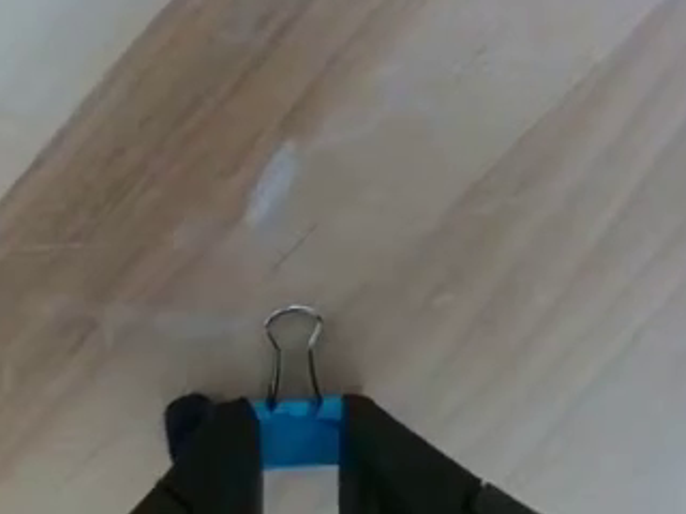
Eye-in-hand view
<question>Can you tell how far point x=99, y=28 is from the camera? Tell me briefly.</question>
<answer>The camera is 73 millimetres from point x=99, y=28.</answer>
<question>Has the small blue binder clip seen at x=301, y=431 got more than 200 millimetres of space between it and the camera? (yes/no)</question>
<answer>no</answer>
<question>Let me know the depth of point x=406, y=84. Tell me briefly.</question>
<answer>Depth: 83 millimetres.</answer>
